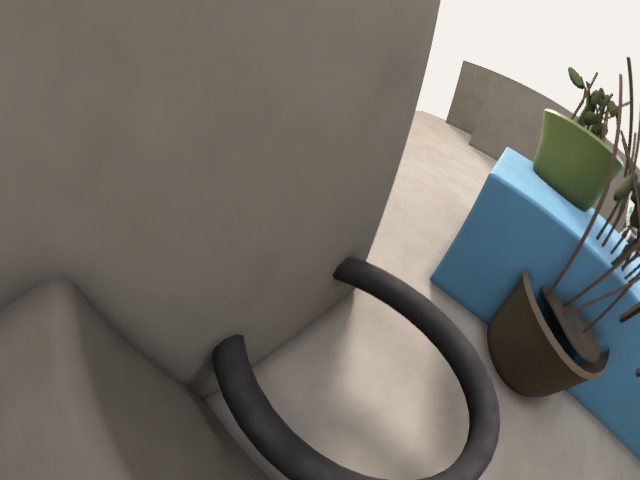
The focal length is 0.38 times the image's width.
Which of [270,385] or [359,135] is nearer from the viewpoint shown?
[359,135]

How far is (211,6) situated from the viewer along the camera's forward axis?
9.3cm

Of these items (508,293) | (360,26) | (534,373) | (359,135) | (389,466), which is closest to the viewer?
(360,26)

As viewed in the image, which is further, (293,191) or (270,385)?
(270,385)

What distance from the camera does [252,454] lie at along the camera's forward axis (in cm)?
34.0

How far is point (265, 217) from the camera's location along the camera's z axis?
0.845 ft

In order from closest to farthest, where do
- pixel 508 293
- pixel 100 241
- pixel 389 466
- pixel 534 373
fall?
pixel 100 241 → pixel 389 466 → pixel 534 373 → pixel 508 293

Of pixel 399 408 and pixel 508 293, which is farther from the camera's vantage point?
pixel 508 293

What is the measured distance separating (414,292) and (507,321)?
0.348 meters

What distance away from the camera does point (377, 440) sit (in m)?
0.388

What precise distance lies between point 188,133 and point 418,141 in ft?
7.576

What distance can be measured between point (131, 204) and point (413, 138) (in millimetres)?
2398

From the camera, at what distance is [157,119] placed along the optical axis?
12.1cm

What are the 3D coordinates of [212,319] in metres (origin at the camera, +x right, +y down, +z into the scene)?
(-0.142, 0.105, 0.286)

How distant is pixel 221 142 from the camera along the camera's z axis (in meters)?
0.169

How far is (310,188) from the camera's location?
285mm

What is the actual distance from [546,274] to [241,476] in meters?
0.768

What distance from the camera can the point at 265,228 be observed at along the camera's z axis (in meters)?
0.268

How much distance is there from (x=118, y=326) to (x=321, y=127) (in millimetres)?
298

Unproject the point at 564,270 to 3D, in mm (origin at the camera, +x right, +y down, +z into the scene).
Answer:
(586, 73, 364)

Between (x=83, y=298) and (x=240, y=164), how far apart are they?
0.182m

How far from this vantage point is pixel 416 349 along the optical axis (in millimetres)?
568

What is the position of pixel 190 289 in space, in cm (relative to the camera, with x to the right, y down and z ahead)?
(-13.9, 5.3, 23.0)
